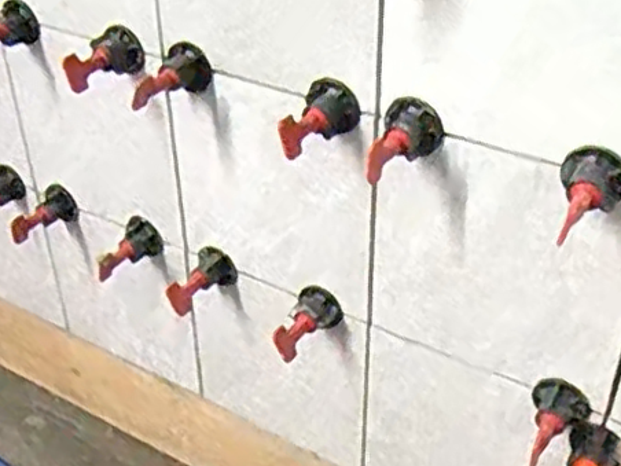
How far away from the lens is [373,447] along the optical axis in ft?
1.942

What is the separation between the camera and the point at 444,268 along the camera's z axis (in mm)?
470

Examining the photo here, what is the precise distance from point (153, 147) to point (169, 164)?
16 millimetres

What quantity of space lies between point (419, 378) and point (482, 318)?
0.076 metres

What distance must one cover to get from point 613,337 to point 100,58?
340mm

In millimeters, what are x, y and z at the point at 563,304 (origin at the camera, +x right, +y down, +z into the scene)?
(137, 38, 439)

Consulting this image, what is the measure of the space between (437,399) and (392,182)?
16.4 cm

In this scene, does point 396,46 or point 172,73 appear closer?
point 396,46

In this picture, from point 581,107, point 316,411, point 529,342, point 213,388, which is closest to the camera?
point 581,107

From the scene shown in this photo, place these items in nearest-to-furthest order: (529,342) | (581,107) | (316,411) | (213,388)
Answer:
(581,107) → (529,342) → (316,411) → (213,388)

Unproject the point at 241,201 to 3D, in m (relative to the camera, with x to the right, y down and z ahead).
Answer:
(-0.045, -0.021, 0.530)

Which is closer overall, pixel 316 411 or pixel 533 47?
pixel 533 47

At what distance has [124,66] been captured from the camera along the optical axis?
51.2 centimetres

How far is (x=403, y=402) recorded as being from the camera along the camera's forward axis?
55.2 centimetres

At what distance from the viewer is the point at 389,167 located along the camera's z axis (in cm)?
44.3

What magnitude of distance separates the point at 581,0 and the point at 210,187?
0.910 feet

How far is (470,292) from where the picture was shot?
1.546ft

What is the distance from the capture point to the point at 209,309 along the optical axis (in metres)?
0.613

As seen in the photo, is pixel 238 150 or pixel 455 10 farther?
pixel 238 150

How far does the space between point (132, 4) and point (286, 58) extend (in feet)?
0.381

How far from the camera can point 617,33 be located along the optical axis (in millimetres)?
348

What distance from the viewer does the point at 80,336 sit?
2.419 feet

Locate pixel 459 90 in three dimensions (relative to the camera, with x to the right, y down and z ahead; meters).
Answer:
(0.075, -0.072, 0.405)
